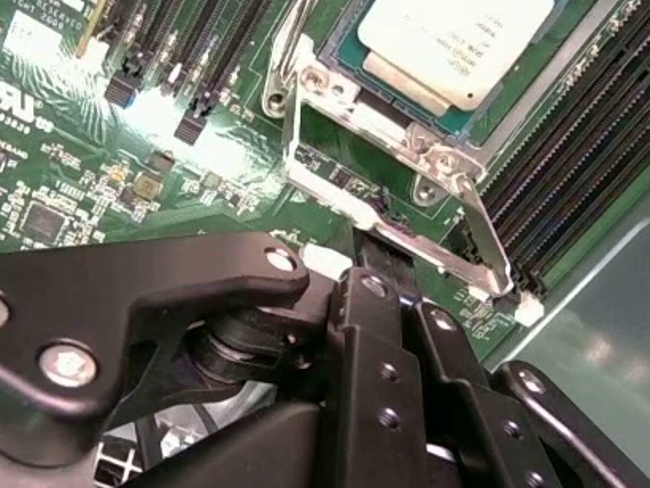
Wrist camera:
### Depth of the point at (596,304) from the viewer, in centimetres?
About 20.9 cm.

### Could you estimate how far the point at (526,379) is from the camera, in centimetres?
About 12.1 cm.

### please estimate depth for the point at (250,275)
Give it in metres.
About 0.106 m.

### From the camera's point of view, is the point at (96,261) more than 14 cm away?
Nope.

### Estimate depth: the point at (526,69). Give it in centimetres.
About 18.7 cm.

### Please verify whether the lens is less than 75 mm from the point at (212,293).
Nope.

